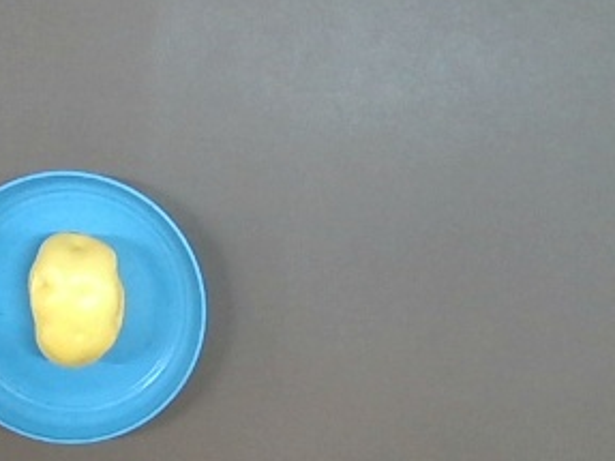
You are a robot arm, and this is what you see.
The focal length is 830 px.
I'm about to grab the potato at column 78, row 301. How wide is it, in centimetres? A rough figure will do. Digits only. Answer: 6
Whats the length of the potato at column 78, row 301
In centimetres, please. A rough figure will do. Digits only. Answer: 9
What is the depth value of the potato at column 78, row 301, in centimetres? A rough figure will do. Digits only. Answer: 55
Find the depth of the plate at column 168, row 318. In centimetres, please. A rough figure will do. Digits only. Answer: 60
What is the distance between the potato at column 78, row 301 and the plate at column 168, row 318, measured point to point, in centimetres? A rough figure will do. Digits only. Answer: 8
